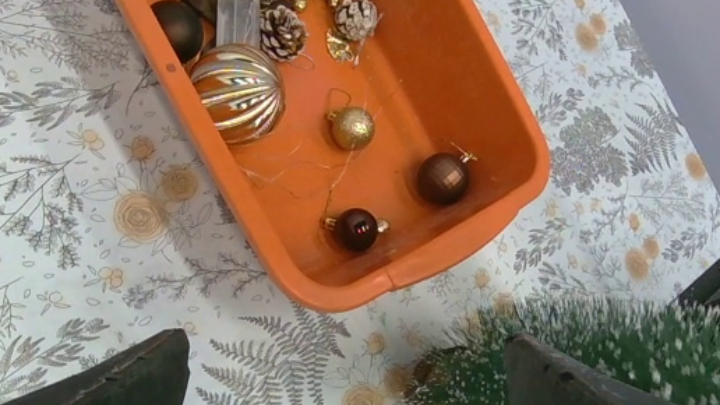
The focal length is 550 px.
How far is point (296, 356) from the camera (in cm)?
44.7
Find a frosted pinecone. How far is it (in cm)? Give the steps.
Location: (355, 14)
Opposite edges: (335, 18), (377, 18)
Size in pixels = 377 − 335 = 42 px
Physical size ≈ 3.9 cm
Depth = focal length × physical size ÷ size in pixels = 550 × 3.9 ÷ 42 = 51.1 cm
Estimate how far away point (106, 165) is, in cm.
41.4
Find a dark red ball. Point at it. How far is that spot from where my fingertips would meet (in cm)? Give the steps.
Where the fingertips would meet: at (342, 342), depth ≈ 14.9 cm
Dark red ball: at (441, 179), depth ≈ 49.5 cm
Ahead = object depth − fingertip depth = 49.5 − 14.9 = 34.6 cm
Right of the fingertips ≈ 8.6 cm
Down from the fingertips ≈ -10.3 cm
Distance = √(ahead² + right² + down²) = √(34.6² + 8.6² + (-10.3)²) = 37.1 cm
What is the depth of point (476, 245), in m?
0.413
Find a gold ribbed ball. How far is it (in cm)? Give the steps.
Location: (237, 81)
Opposite edges: (220, 46), (264, 135)
Size in pixels = √((264 − 220)² + (135 − 46)²) = 99 px
Physical size ≈ 7.0 cm
Depth = focal length × physical size ÷ size in pixels = 550 × 7.0 ÷ 99 = 38.9 cm
